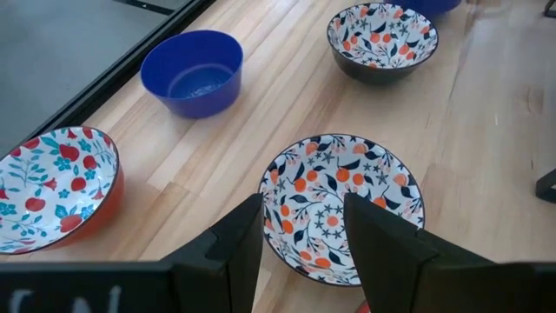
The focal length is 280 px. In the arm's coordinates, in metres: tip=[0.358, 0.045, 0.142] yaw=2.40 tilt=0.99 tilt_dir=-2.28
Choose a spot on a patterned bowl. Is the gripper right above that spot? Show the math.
Patterned bowl: pixel (383, 37)
Spot straight below the gripper: (303, 271)
Offset right in the picture ≈ 0.114 m
Offset up in the picture ≈ 0.283 m
Picture right, in the arm's axes = (cos(yaw), sin(yaw)) = (cos(2.40), sin(2.40)) = (-0.737, 0.675)
Picture up, in the arm's axes = (-sin(yaw), cos(yaw)) = (-0.675, -0.737)
Move = offset right × picture right + offset up × picture up = 0.114 × (-0.737, 0.675) + 0.283 × (-0.675, -0.737) = (-0.275, -0.132) m
Goal = tip + move = (0.358, 0.045) + (-0.275, -0.132) = (0.083, -0.087) m
Length of the move = √((-0.275)² + (-0.132)²) = 0.305 m
Lined up (within 0.02 m)? 0.305 ≥ 0.02, so no
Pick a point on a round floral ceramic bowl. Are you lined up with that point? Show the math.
Round floral ceramic bowl: pixel (61, 170)
Spot straight below the gripper: (303, 271)
Offset right in the picture ≈ -0.239 m
Offset up in the picture ≈ 0.108 m
Picture right, in the arm's axes = (cos(yaw), sin(yaw)) = (cos(2.40), sin(2.40)) = (-0.737, 0.675)
Picture up, in the arm's axes = (-sin(yaw), cos(yaw)) = (-0.675, -0.737)
Move = offset right × picture right + offset up × picture up = -0.239 × (-0.737, 0.675) + 0.108 × (-0.675, -0.737) = (0.103, -0.241) m
Goal = tip + move = (0.358, 0.045) + (0.103, -0.241) = (0.461, -0.196) m
Length of the move = √(0.103² + (-0.241)²) = 0.262 m
Lined up (within 0.02 m)? 0.262 ≥ 0.02, so no
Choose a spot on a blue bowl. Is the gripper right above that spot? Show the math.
Blue bowl: pixel (192, 65)
Spot straight below the gripper: (303, 271)
Offset right in the picture ≈ -0.135 m
Offset up in the picture ≈ 0.273 m
Picture right, in the arm's axes = (cos(yaw), sin(yaw)) = (cos(2.40), sin(2.40)) = (-0.737, 0.675)
Picture up, in the arm's axes = (-sin(yaw), cos(yaw)) = (-0.675, -0.737)
Move = offset right × picture right + offset up × picture up = -0.135 × (-0.737, 0.675) + 0.273 × (-0.675, -0.737) = (-0.085, -0.292) m
Goal = tip + move = (0.358, 0.045) + (-0.085, -0.292) = (0.273, -0.247) m
Length of the move = √((-0.085)² + (-0.292)²) = 0.304 m
Lined up (within 0.02 m)? 0.304 ≥ 0.02, so no
